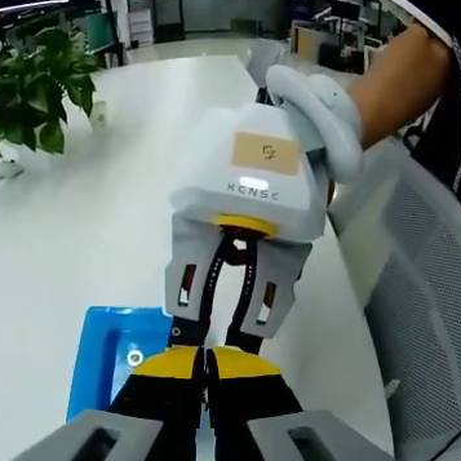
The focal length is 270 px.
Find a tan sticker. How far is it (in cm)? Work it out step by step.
Pixel: (256, 151)
Opposite edges: (234, 147), (298, 159)
Size in pixels = √((298 − 234)² + (159 − 147)²) = 65 px
Physical size ≈ 2.4 cm
Depth = focal length × physical size ÷ size in pixels = 270 × 2.4 ÷ 65 = 10.0 cm
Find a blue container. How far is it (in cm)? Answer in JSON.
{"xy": [122, 336], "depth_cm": 30.5}
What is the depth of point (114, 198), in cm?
49.8
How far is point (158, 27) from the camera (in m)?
5.122
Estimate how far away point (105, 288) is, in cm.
35.9
